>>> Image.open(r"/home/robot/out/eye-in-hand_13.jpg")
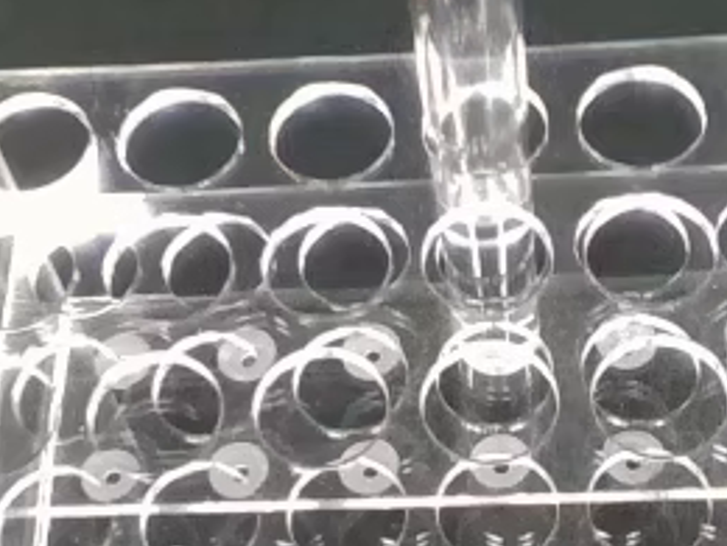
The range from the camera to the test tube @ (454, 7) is 24 centimeters.
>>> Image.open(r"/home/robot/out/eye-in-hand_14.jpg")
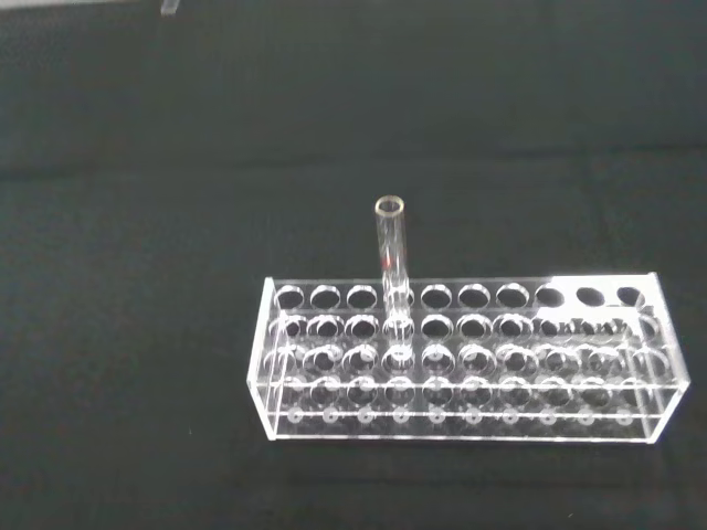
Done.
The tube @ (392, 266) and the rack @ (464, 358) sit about 8 centimeters from each other.
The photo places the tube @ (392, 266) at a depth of 41 centimeters.
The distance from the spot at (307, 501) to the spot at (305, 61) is 50 centimeters.
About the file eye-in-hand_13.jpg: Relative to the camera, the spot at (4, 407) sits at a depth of 27 centimeters.
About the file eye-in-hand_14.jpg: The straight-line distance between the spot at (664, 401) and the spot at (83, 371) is 40 centimeters.
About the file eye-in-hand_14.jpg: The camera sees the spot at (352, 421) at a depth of 46 centimeters.
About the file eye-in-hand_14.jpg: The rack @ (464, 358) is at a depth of 43 centimeters.
